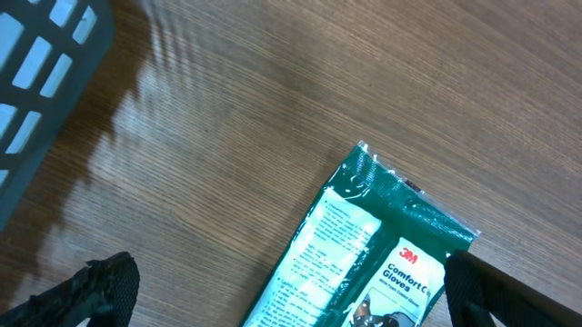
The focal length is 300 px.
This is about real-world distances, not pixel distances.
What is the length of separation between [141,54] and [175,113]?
0.053 meters

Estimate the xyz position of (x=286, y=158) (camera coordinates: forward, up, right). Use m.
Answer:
(0.241, 0.005, -0.005)

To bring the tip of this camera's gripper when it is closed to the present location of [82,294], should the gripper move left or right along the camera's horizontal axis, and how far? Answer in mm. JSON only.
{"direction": "left", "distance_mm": 48}

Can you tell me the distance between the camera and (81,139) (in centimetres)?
21.8

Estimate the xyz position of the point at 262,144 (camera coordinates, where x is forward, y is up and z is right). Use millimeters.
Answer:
(239, 16, -24)

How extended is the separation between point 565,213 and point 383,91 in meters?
0.216

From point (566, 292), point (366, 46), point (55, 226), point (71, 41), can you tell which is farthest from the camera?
point (566, 292)

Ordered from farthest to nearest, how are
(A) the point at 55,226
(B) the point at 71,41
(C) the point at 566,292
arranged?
(C) the point at 566,292 > (A) the point at 55,226 > (B) the point at 71,41

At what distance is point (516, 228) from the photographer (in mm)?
272

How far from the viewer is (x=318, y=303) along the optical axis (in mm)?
228

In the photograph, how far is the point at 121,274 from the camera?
0.083 m

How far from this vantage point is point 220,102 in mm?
235

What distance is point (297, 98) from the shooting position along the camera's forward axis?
0.802ft

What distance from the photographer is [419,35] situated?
10.38 inches

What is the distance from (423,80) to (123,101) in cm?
25.1

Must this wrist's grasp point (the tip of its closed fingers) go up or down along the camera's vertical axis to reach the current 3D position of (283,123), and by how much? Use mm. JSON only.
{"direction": "up", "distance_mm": 68}

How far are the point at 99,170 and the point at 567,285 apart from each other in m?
0.425

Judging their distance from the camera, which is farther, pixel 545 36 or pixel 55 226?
pixel 545 36

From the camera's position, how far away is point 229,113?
0.773ft

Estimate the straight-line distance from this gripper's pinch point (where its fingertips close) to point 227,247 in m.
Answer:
0.149

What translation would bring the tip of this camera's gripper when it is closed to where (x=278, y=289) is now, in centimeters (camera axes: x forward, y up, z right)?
(12.6, -6.0, -1.0)

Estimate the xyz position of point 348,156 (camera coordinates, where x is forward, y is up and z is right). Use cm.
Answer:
(24.0, 0.6, 4.5)

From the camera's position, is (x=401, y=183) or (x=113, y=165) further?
(x=401, y=183)

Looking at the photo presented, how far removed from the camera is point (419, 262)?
0.239 m

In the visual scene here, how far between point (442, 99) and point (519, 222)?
0.137 metres

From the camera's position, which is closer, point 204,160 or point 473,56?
point 204,160

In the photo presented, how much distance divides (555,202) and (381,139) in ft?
0.609
